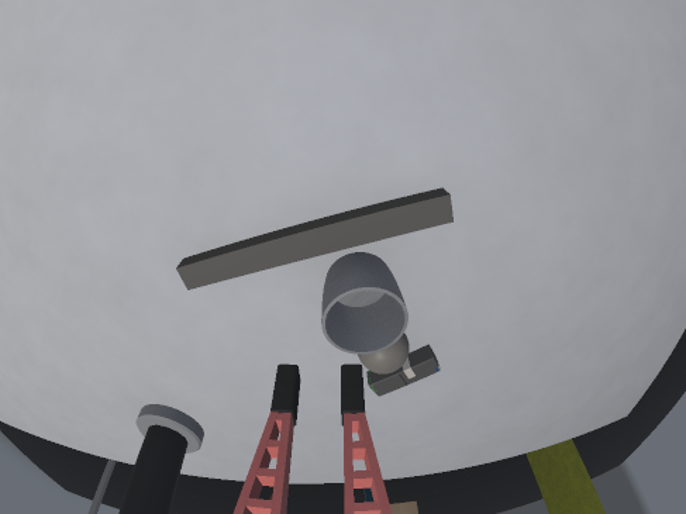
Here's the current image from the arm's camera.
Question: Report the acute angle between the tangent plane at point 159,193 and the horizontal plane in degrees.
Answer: 0

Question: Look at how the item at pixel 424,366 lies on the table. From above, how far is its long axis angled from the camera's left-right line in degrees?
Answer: 30

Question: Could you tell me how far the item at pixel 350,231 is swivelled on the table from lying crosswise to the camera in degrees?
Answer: 15

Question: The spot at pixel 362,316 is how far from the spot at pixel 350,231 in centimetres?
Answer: 7

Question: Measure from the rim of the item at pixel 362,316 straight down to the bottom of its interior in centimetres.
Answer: 5

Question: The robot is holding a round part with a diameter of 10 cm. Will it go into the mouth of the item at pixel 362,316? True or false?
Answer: false

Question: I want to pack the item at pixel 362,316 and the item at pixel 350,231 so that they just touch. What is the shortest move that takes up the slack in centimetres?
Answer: 1

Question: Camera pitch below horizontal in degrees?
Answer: 61

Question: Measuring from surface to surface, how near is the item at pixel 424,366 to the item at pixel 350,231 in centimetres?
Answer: 12

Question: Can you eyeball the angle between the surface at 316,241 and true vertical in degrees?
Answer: 90

